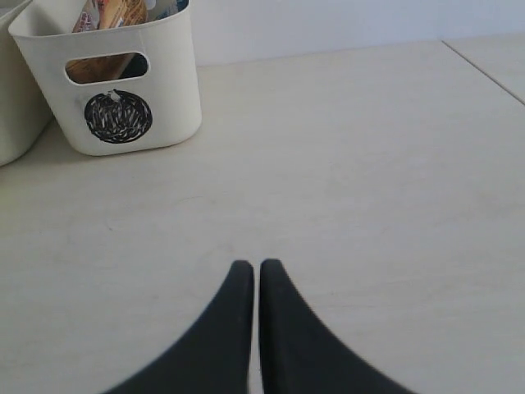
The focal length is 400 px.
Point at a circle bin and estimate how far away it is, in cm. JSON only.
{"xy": [171, 91], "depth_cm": 43.0}
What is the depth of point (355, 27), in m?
0.644
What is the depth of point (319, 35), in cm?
64.5
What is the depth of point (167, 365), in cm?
6.7
